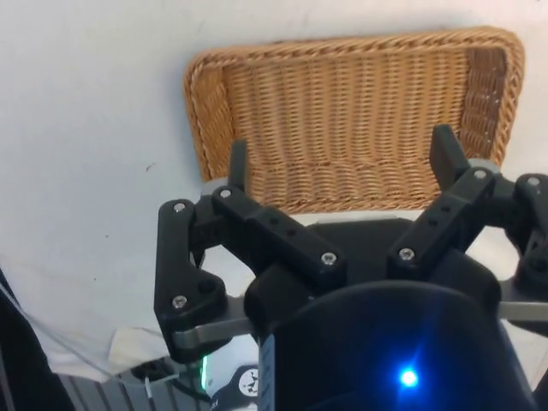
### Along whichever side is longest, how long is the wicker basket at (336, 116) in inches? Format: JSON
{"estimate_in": 11.7}

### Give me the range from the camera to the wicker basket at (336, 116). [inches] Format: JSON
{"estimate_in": 21.1}

